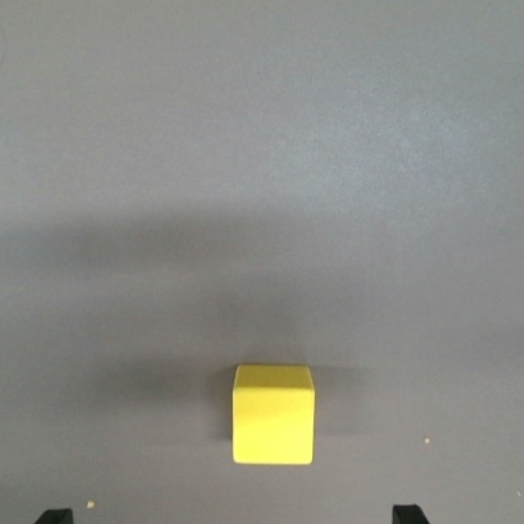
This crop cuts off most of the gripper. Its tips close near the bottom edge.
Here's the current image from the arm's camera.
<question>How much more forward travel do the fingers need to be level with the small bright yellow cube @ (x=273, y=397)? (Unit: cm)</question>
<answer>16.3 cm</answer>
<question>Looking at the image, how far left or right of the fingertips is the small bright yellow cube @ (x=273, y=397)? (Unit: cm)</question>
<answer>right by 1.5 cm</answer>
